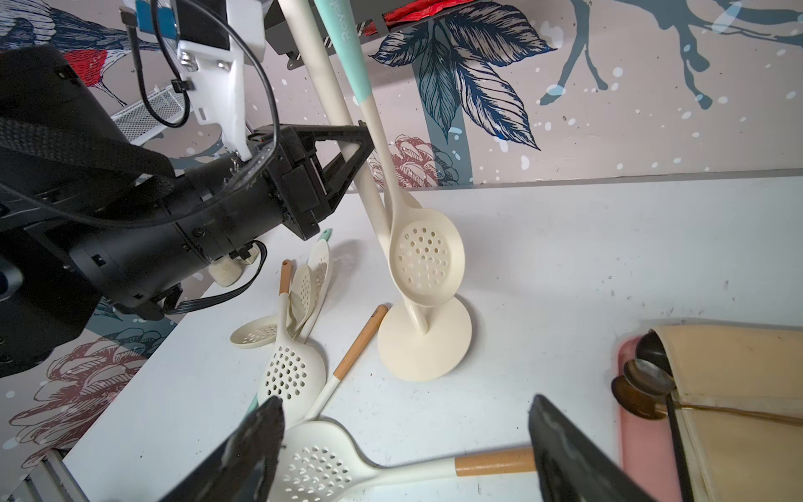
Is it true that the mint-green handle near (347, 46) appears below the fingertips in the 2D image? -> No.
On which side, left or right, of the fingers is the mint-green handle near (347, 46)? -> left
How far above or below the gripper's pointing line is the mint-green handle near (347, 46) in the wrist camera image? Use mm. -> Approximately 117 mm up.
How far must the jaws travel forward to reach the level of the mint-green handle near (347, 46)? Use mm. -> 168 mm in the pointing direction.
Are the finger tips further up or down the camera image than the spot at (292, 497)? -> The finger tips are further up in the camera image.
